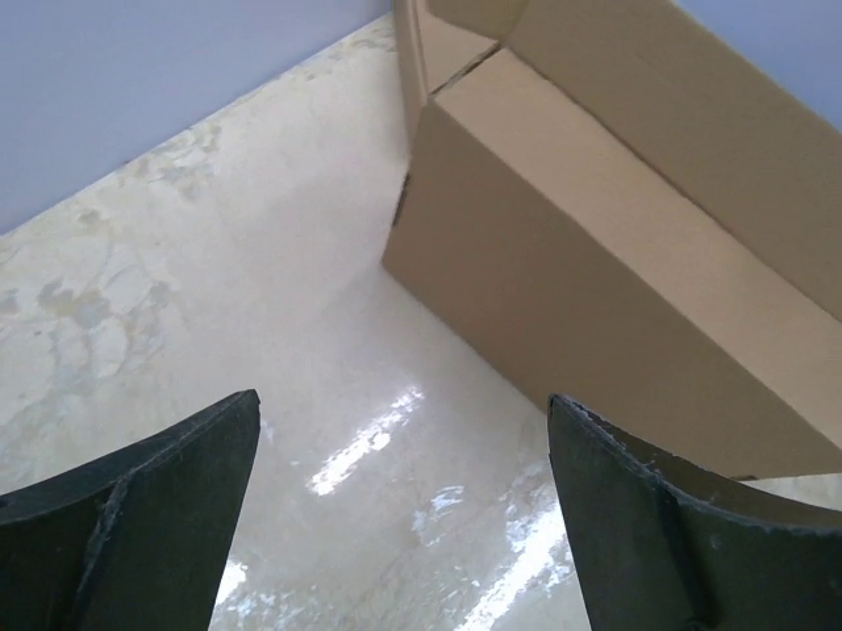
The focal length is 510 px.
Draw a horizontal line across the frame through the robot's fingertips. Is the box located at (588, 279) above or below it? above
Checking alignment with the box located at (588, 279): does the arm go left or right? right
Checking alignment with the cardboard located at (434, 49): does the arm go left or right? right
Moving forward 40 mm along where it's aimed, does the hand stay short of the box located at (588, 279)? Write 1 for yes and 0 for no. 1
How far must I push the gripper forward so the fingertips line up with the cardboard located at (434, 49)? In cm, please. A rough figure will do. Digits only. 37
